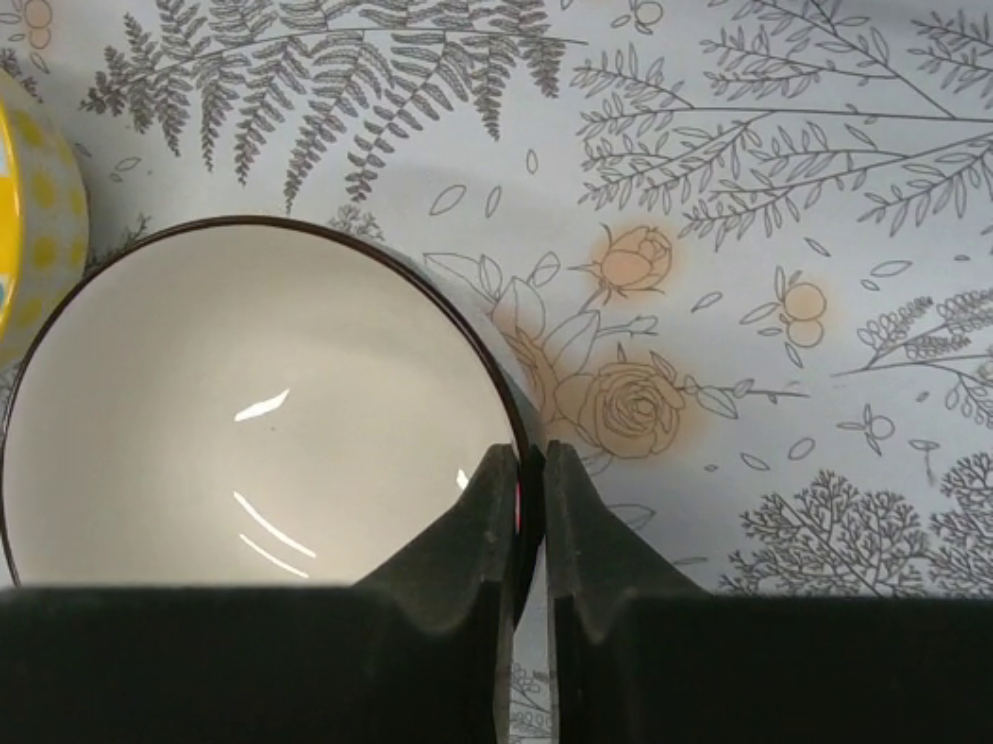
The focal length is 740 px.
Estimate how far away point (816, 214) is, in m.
0.186
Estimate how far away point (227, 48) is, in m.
0.223
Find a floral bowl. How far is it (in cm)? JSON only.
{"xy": [25, 187], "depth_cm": 17.9}
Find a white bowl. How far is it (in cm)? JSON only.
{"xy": [257, 405], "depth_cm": 17.4}
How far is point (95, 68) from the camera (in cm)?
23.4
